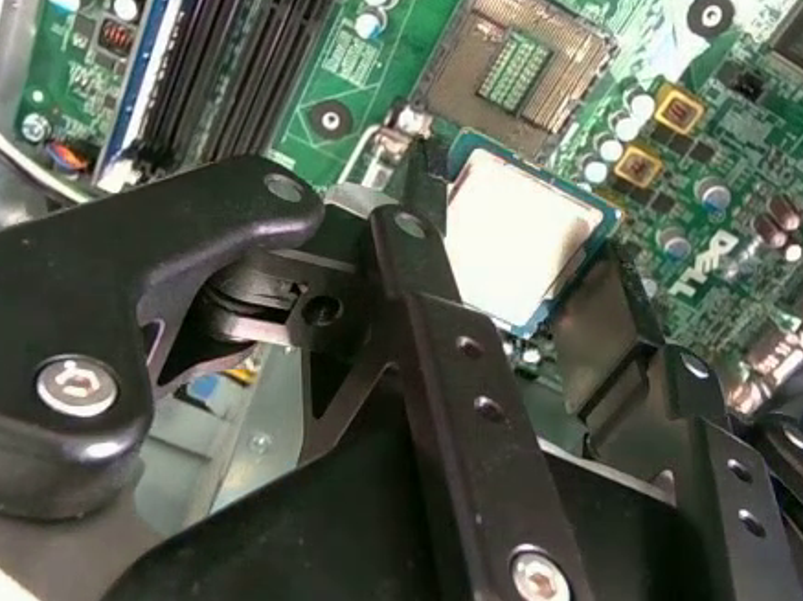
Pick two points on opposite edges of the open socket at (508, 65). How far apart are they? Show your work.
Actual size ≈ 4.0 cm
Opposite edges: (448, 30), (577, 106)
Size in the image = √((577 − 448)² + (106 − 30)²) = 150 px
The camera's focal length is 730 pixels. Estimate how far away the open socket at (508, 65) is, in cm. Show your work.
Distance = focal length × actual size ÷ size in the image = 730 × 4.0 ÷ 150 = 19.5 cm
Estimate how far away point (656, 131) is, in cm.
20.4
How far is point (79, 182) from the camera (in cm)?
21.6
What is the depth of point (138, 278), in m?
0.078
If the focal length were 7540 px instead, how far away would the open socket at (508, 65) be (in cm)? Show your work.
Distance = focal length × actual size ÷ size in the image = 7540 × 4.0 ÷ 150 = 201.1 cm
